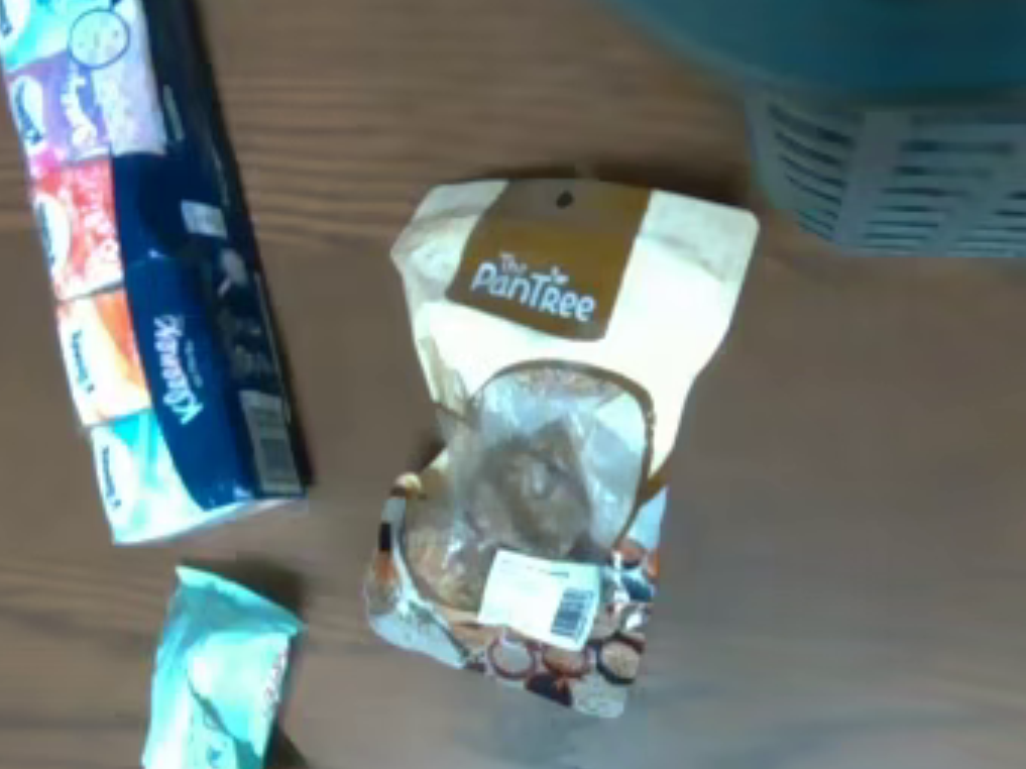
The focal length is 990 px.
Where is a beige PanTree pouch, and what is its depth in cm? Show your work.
Position in the image: (573, 280)
Edge pixels: (460, 669), (591, 183)
Apparent span = sqrt((591 - 460)**2 + (669 - 183)**2) = 503 px
Physical span ~ 21.1 cm
Distance from the camera = focal length * physical span / apparent span = 990 * 21.1 / 503 = 41.5 cm
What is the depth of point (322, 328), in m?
0.462
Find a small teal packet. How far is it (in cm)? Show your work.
Position in the image: (231, 631)
Edge pixels: (153, 701), (277, 711)
Apparent span = sqrt((277 - 153)**2 + (711 - 701)**2) = 124 px
Physical span ~ 5.3 cm
Distance from the camera = focal length * physical span / apparent span = 990 * 5.3 / 124 = 42.3 cm
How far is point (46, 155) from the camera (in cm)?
41.9
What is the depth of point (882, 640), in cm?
41.6
